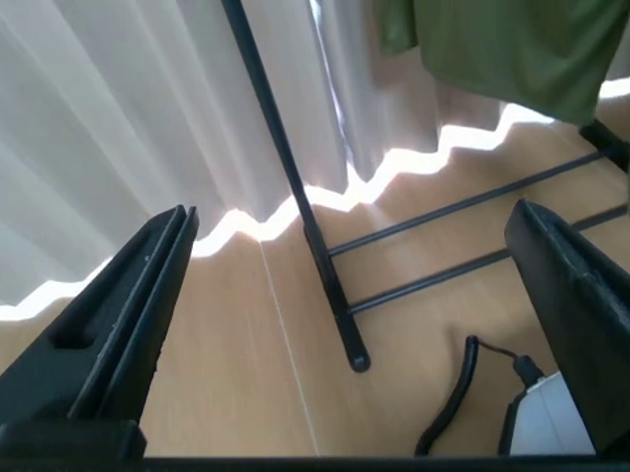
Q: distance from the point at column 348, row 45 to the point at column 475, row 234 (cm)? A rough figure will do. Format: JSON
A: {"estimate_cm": 47}
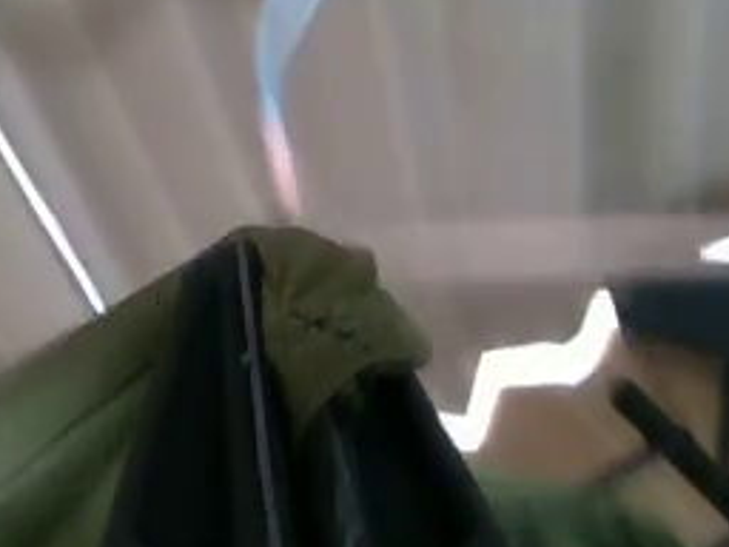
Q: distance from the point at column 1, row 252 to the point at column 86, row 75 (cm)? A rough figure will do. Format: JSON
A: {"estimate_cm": 17}
